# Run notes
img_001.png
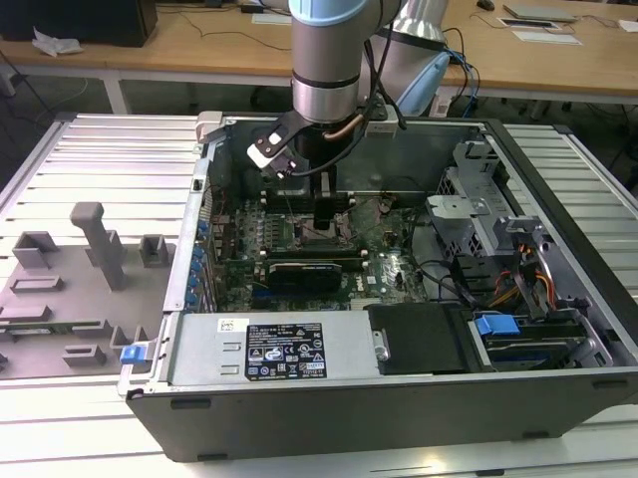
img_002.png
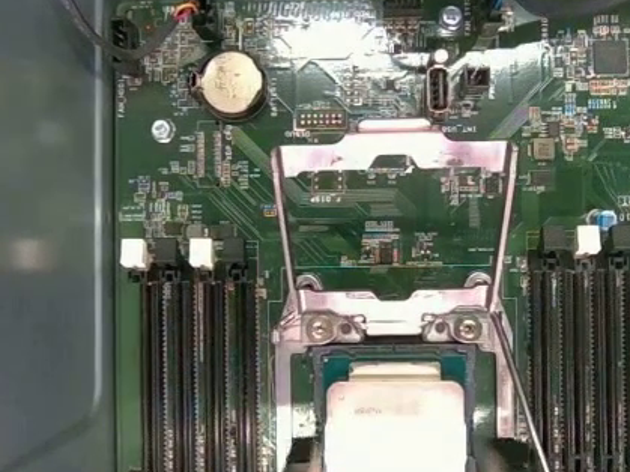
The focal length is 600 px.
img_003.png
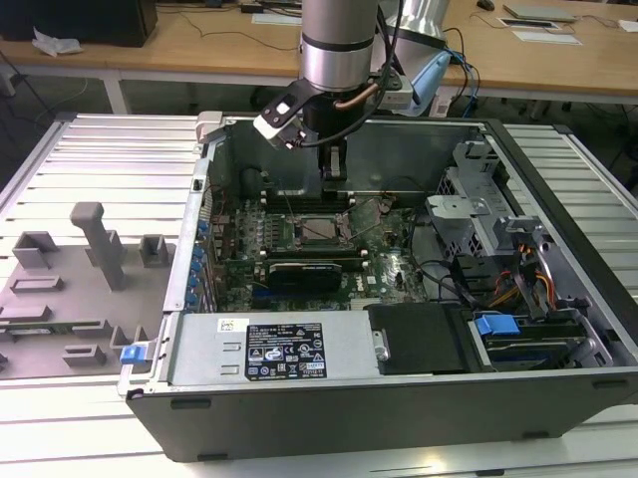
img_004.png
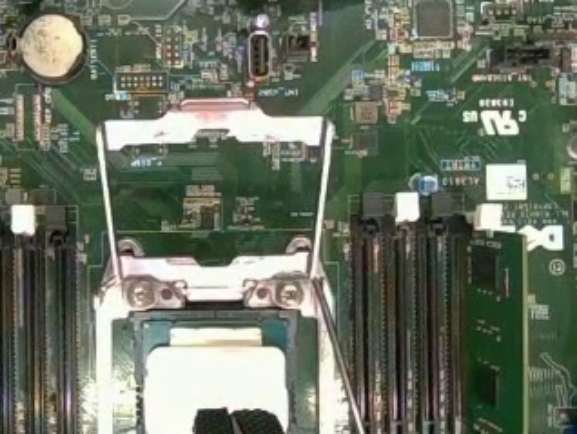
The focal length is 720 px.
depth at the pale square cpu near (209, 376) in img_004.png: 0.224 m
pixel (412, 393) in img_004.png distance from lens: 0.239 m
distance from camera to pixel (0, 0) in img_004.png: 0.218 m
